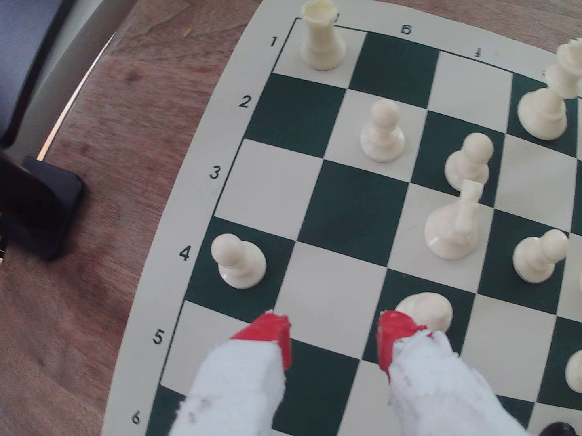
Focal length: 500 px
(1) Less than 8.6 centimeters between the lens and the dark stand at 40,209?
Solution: no
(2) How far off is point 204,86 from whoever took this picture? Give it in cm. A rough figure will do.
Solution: roughly 23 centimeters
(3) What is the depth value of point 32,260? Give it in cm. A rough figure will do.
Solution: roughly 22 centimeters
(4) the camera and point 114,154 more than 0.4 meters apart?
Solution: no
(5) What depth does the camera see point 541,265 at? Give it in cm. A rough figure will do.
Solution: roughly 17 centimeters
